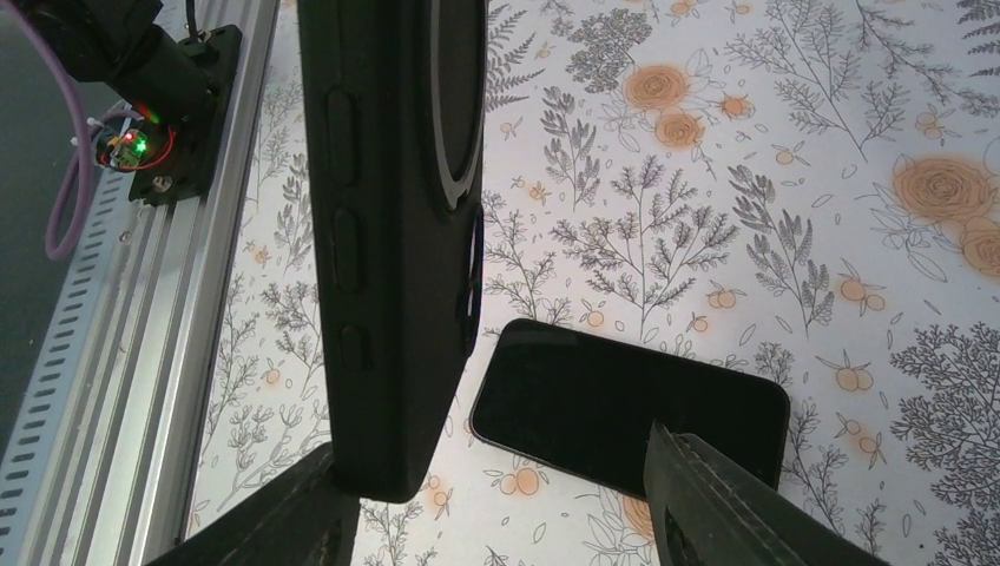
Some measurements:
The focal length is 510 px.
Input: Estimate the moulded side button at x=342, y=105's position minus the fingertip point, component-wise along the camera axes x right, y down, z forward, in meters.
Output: (-0.022, -0.057, -0.032)
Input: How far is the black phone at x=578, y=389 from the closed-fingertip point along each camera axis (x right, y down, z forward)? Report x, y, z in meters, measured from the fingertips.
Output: (0.037, 0.019, 0.166)
